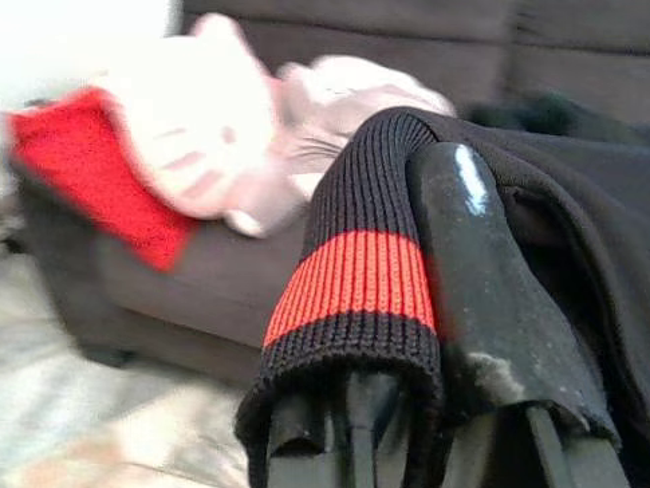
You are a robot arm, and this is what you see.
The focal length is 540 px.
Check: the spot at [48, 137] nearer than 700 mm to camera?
No
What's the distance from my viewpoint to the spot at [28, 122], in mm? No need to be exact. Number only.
895
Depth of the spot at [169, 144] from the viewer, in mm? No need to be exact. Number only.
874
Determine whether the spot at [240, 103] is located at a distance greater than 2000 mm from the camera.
No
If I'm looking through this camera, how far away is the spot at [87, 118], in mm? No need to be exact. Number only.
927
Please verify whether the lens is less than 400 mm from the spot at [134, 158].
No
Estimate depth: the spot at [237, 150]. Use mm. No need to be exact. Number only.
938
